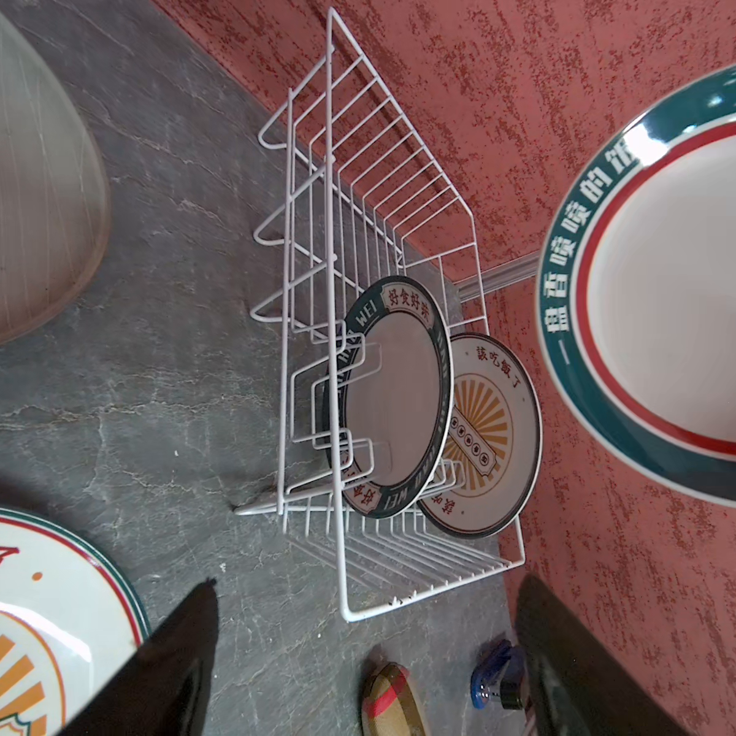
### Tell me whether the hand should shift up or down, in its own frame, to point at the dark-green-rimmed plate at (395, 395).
Down

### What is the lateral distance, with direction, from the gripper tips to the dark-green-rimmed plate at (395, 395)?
Right 22 millimeters

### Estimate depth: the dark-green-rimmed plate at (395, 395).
333 millimeters

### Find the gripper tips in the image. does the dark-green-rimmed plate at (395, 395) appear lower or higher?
Higher

